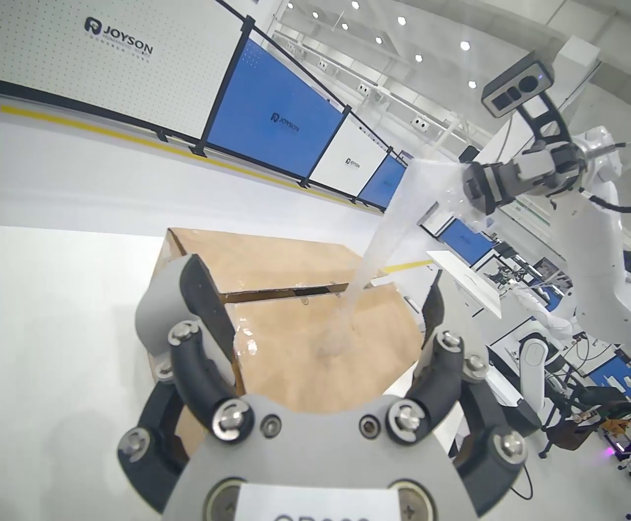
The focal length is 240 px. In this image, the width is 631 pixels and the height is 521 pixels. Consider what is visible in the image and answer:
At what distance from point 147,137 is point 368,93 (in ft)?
19.012

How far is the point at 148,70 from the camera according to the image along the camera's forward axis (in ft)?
5.205

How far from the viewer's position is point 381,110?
235.70 inches

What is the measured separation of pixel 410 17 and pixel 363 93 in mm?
1767

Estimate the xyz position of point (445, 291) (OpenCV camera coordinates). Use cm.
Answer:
(5.7, 1.4, 10.7)

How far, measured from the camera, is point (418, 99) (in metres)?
5.845

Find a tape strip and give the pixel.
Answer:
(390,233)

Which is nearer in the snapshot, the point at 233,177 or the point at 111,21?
the point at 111,21

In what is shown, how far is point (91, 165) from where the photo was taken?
1291 mm

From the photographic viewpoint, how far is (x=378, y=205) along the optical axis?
495.8 cm

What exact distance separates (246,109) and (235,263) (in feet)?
8.311

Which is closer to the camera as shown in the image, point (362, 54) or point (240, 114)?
point (240, 114)

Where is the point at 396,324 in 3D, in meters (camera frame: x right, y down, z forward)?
(0.112, 0.096, 0.350)

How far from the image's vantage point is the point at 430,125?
587.5 centimetres

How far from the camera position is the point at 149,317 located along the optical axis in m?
0.078

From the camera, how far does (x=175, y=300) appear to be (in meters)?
0.080

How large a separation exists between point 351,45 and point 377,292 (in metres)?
7.763

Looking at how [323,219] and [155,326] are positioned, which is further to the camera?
[323,219]
